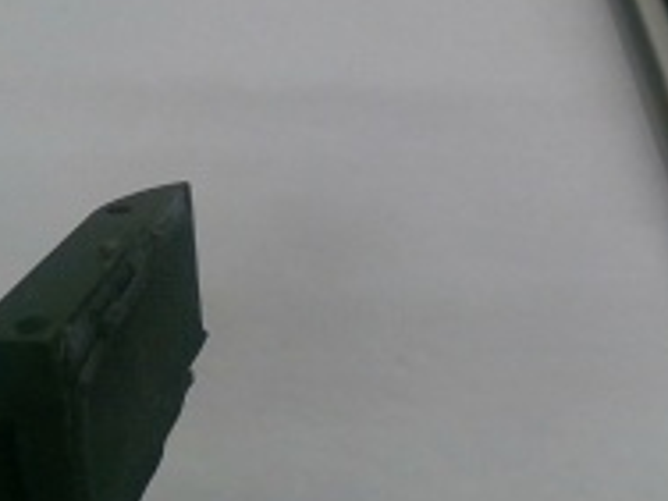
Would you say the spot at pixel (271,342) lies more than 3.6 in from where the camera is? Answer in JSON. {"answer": true}
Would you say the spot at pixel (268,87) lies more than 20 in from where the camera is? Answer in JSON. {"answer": false}
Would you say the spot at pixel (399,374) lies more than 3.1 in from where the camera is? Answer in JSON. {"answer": true}
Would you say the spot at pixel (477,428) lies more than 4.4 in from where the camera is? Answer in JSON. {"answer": true}
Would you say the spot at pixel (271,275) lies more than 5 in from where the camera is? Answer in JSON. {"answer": true}
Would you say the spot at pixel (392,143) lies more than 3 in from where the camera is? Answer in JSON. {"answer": true}
